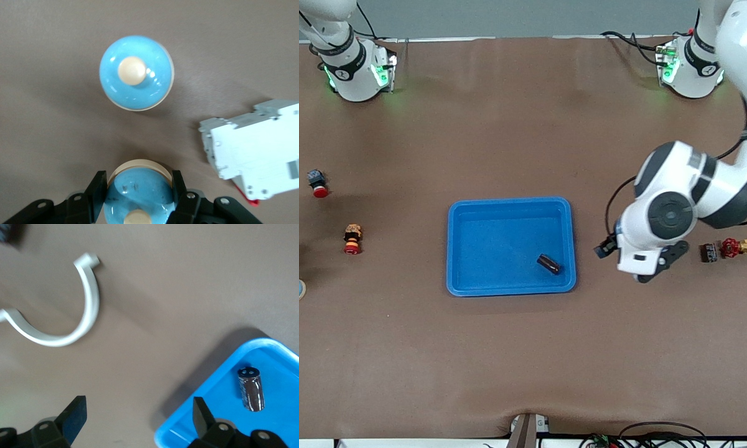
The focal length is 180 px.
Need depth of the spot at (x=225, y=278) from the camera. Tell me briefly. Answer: 24.2 centimetres, roughly.
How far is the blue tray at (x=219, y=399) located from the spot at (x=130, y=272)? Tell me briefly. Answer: About 24.9 centimetres, straight-line.
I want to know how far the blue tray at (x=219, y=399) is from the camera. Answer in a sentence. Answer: It's roughly 30.3 centimetres from the lens.
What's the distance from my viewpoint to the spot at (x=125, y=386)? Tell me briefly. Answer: About 32.6 centimetres.
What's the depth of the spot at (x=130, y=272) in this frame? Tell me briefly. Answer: Looks like 25.9 centimetres.
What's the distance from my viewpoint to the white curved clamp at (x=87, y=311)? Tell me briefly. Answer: Depth: 26.2 centimetres.
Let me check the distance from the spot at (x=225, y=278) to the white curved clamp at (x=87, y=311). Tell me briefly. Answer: Around 19.9 centimetres, point to point.
